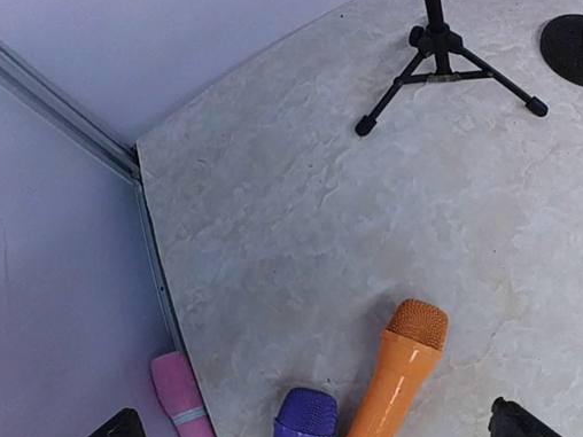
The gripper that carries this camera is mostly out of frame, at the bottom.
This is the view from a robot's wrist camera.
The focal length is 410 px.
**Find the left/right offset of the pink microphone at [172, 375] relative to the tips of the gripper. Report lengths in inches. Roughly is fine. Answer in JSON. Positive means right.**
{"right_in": -5}

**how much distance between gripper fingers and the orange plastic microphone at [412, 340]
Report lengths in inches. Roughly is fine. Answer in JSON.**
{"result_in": 7}

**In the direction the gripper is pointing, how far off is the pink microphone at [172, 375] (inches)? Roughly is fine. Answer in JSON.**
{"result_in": 8}

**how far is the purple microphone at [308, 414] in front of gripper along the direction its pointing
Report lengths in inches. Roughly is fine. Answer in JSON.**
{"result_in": 5}

